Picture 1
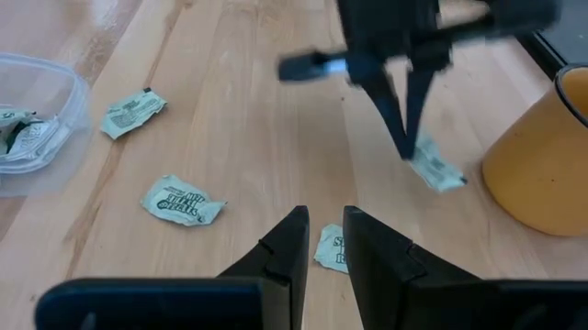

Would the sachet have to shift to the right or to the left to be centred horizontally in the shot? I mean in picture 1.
left
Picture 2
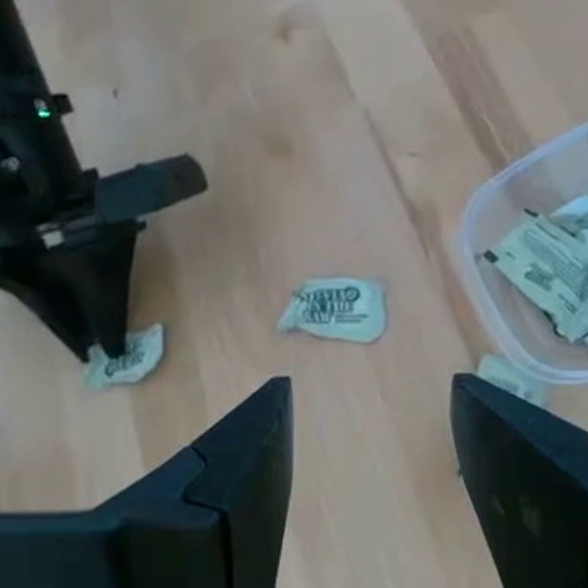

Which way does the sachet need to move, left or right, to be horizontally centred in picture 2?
right
